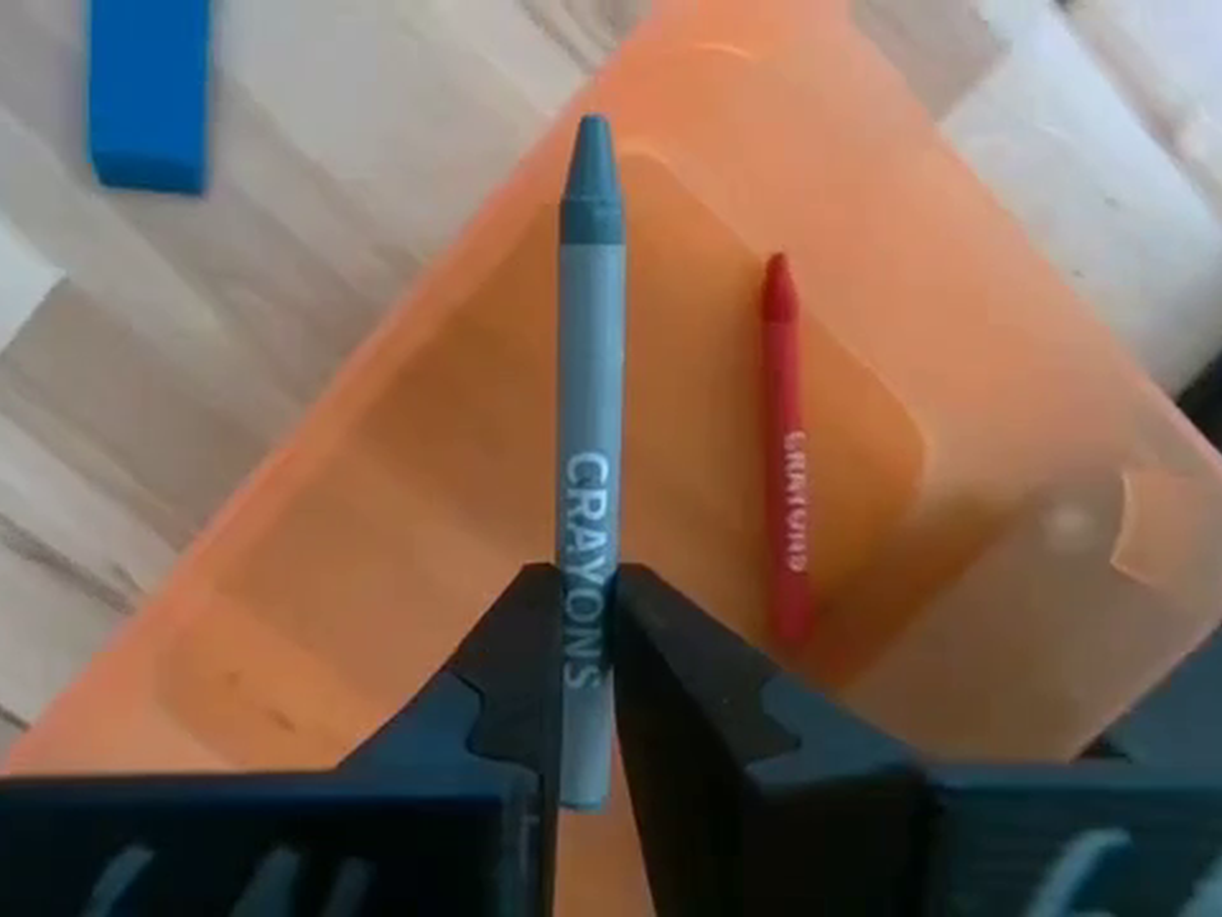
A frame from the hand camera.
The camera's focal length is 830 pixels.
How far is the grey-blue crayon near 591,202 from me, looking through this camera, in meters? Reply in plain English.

About 0.093 metres.

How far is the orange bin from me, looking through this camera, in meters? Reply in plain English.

About 0.171 metres.

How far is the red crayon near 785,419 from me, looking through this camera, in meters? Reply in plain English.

About 0.182 metres.

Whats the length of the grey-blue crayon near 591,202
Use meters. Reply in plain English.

Around 0.084 metres, longest side.

